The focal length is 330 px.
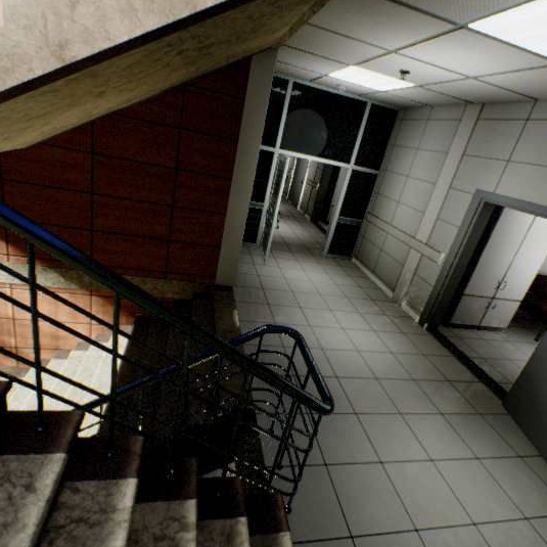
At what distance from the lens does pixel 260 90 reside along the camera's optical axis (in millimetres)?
4040

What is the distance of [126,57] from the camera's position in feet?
5.79

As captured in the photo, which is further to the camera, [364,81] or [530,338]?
[530,338]

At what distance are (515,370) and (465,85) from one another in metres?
3.83

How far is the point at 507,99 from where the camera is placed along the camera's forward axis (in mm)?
4056

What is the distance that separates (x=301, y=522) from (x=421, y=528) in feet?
2.88

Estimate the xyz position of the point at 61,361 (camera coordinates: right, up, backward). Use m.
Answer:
(-3.12, -1.29, -4.84)

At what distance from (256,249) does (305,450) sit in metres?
5.28

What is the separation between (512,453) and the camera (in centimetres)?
317

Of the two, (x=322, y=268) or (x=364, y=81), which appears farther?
(x=322, y=268)

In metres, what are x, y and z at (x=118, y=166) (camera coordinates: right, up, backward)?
(-1.97, 1.37, -4.12)

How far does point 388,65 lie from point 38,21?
142 inches

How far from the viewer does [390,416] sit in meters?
3.26

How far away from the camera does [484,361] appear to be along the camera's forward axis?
15.3 ft

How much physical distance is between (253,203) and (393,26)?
14.1 feet

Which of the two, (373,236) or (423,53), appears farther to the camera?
(373,236)

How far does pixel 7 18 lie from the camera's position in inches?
54.3

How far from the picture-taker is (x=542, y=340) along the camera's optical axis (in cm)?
342

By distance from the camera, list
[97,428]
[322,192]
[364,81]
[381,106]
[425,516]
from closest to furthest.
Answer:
[425,516], [97,428], [364,81], [381,106], [322,192]

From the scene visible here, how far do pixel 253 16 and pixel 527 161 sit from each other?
367cm

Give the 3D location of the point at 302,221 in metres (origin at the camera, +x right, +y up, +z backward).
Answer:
(0.91, 1.67, -10.33)

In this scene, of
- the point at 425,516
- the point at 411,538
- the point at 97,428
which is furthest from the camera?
the point at 97,428

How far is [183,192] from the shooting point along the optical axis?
4409mm
